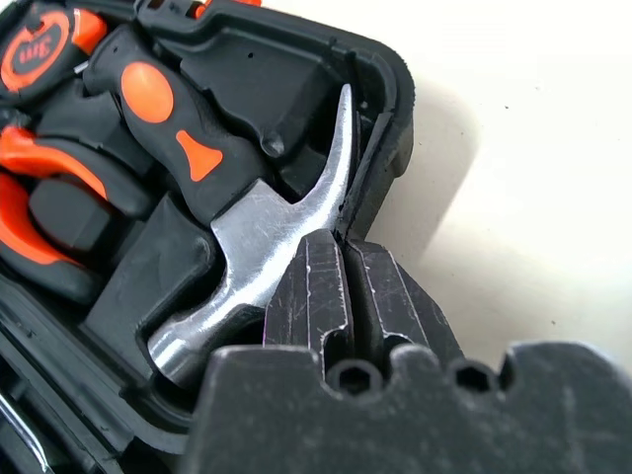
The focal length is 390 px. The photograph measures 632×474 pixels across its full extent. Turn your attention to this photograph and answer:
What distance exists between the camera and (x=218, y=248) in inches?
4.82

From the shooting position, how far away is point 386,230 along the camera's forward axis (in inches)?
5.21

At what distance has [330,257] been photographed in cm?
7.9

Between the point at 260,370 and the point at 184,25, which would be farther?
the point at 184,25

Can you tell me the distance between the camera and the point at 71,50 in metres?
0.183

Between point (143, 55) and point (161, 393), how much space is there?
131mm

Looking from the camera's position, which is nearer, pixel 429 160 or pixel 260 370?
pixel 260 370

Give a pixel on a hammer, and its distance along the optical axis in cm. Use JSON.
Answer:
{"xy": [261, 232], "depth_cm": 11.2}

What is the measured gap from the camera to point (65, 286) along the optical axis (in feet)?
0.461

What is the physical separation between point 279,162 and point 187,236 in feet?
0.127

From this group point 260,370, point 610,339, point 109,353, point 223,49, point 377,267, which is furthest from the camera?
point 223,49

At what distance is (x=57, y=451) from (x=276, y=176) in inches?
4.24

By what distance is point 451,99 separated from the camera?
5.56 inches

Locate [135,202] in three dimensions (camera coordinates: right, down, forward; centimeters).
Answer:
(-6.3, -1.1, 14.1)

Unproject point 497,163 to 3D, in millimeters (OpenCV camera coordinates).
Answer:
(61, -23, 128)

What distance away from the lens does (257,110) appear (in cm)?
13.6

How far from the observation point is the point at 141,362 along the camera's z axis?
0.119 m

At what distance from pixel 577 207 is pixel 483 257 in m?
0.031
